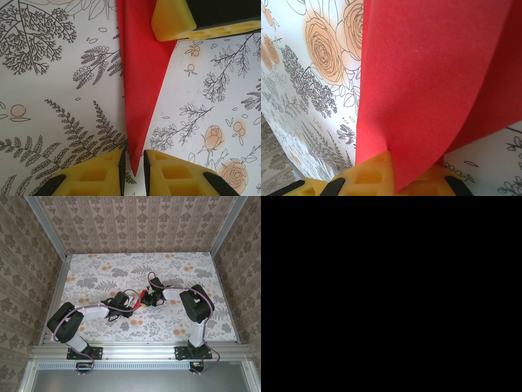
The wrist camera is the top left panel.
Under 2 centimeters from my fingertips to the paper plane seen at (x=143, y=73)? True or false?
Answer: false
